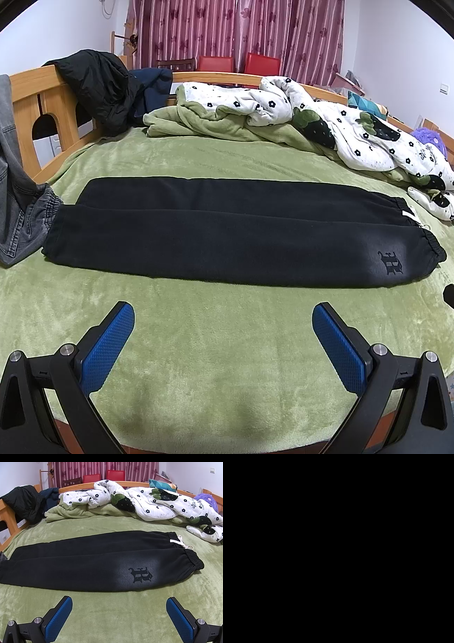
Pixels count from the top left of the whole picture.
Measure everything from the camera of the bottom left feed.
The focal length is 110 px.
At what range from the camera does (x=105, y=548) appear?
0.463m

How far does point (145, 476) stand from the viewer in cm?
194.5

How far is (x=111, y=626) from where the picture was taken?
21.8 cm

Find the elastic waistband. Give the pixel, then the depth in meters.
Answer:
(191, 558), 0.345 meters

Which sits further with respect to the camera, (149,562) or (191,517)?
(191,517)

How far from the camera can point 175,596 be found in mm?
269

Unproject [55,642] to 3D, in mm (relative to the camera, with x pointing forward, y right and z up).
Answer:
(176, -143, -210)

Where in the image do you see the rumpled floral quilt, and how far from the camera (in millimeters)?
(153,500), 686 millimeters

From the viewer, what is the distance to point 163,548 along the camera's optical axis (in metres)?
0.437

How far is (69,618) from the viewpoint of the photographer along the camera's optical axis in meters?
0.233

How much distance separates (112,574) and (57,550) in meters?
0.303

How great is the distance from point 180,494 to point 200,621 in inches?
36.72

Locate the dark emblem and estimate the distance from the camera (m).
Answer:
(140, 577), 0.313 m

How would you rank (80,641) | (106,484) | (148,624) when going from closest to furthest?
(80,641) → (148,624) → (106,484)

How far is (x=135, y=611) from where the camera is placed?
0.249 metres

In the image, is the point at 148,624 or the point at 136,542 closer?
the point at 148,624

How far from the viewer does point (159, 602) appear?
26.2 cm

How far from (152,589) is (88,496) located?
73.2cm

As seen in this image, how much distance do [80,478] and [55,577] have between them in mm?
2282

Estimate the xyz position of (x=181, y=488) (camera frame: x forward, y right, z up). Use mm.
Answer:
(1448, 1200, 1201)
